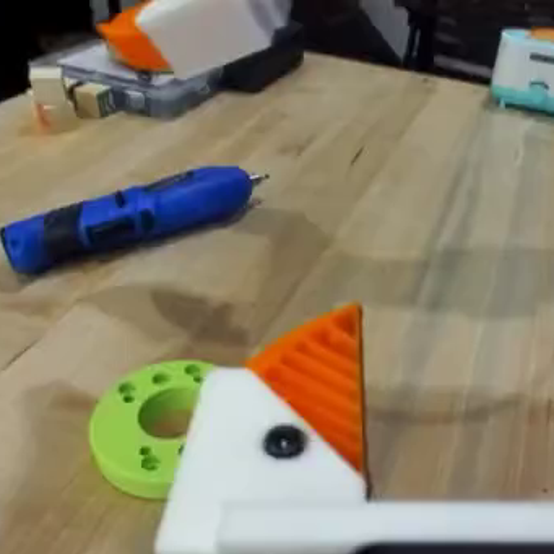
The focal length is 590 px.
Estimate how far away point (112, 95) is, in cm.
68.4
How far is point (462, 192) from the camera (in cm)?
61.7
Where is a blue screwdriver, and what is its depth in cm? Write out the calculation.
Location: (197, 197)
Edges: (128, 189), (143, 241)
Apparent size = sqrt((143 - 128)**2 + (241 - 189)**2) = 54 px
Physical size ~ 4.2 cm
Distance = focal length * physical size / apparent size = 590 * 4.2 / 54 = 45.9 cm
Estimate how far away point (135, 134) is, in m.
0.655
